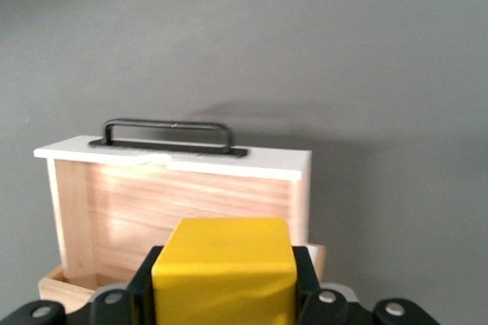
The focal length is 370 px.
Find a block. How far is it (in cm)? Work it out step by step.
Pixel: (223, 271)
Opposite edges: (155, 292), (294, 292)
Span in the image = 294 − 155 = 139 px
Actual span ≈ 4.6 cm
Depth = focal length × actual span ÷ span in the image = 370 × 4.6 ÷ 139 = 12.2 cm
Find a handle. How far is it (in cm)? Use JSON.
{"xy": [227, 141], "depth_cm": 40.1}
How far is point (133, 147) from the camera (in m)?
0.434
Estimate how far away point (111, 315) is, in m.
0.107
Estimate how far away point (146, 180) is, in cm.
47.7
